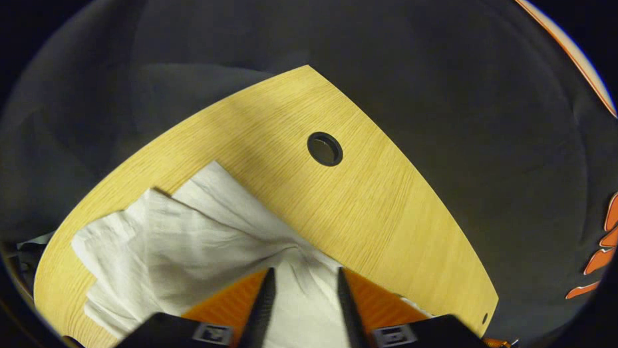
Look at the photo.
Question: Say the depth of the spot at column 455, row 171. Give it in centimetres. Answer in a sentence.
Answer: The spot at column 455, row 171 is at a depth of 32.0 centimeters.

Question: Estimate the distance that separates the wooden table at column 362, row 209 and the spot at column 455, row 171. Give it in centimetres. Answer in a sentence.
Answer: The segment joining the wooden table at column 362, row 209 and the spot at column 455, row 171 has a length of 20.5 centimeters.

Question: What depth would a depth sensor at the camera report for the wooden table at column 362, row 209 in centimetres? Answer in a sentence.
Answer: In this image, the depth of the wooden table at column 362, row 209 is roughly 28.4 centimeters.

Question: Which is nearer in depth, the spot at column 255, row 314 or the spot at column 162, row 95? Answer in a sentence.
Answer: Weighing the spot at column 255, row 314 against the spot at column 162, row 95 for camera distance, the nearer is the spot at column 255, row 314.

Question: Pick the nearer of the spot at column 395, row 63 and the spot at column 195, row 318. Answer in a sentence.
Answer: Of the spot at column 395, row 63 and the spot at column 195, row 318, the one in front from the camera's view is the spot at column 195, row 318.

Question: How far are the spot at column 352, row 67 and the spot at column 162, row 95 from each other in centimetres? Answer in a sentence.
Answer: Measured point to point, the spot at column 352, row 67 and the spot at column 162, row 95 are 36.0 centimeters apart.

